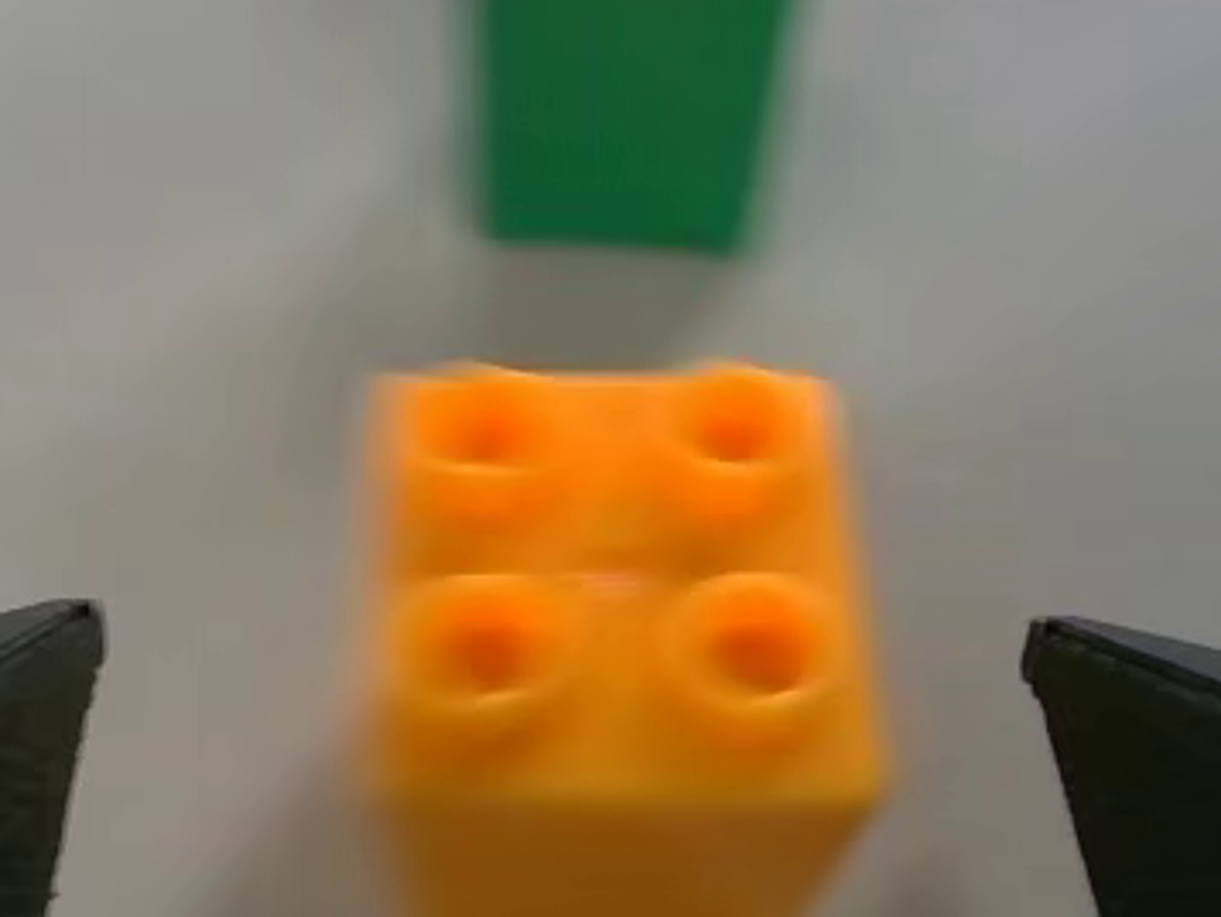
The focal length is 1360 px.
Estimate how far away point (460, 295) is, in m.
0.157
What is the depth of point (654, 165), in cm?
14.9
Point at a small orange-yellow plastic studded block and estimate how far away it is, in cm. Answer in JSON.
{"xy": [617, 658], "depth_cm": 9.4}
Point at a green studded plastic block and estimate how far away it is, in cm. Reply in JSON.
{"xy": [634, 22], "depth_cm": 13.6}
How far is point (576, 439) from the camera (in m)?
0.102
